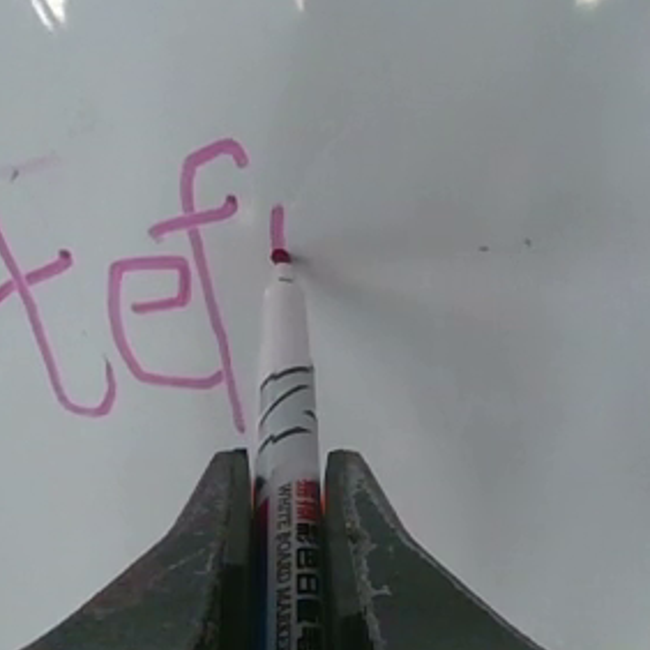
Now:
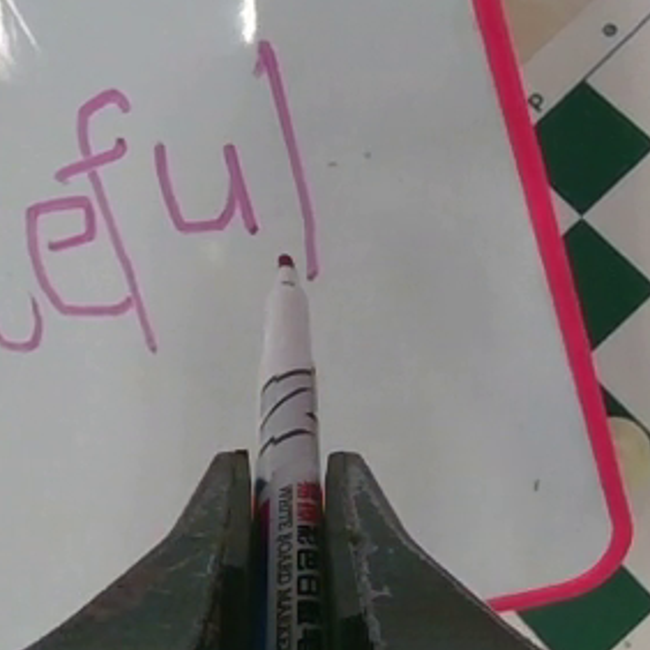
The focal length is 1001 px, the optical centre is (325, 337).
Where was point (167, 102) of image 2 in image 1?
[291, 159]
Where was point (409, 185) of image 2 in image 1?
[575, 282]
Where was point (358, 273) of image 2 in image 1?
[497, 373]
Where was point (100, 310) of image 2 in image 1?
[185, 381]
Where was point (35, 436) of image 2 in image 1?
[97, 507]
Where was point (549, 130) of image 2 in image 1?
out of view
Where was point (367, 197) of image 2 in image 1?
[522, 290]
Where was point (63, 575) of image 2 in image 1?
hidden
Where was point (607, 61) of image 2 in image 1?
out of view
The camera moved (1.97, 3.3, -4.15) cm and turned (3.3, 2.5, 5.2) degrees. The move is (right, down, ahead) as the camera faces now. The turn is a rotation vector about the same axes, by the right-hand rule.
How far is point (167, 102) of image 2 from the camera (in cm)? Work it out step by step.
Match in image 1: (291, 159)
Lens distortion: small
With the camera's turn undone = (291, 159) rotated by (-3.3, -2.5, -5.2) degrees = (234, 223)
Shift in y = 223 − 102 = 121 px
Pixels from centre = 223 − 337 = -114 px
Depth = (focal length × move down − pixels from centre × move ahead) / shift = (1001 × 3.3 − (-114) × (-4.15)) / 121 = (3303.3 − 473.1) / 121 = 2830.2 / 121 = 23.4 cm
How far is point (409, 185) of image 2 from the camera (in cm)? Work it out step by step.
Match in image 1: (575, 282)
Lens distortion: small
With the camera's turn undone = (575, 282) rotated by (-3.3, -2.5, -5.2) degrees = (525, 320)
Shift in y = 320 − 185 = 135 px
Pixels from centre = 320 − 337 = -17 px
Depth = (focal length × move down − pixels from centre × move ahead) / shift = (1001 × 3.3 − (-17) × (-4.15)) / 135 = (3303.3 − 70.55) / 135 = 3232.75 / 135 = 23.9 cm
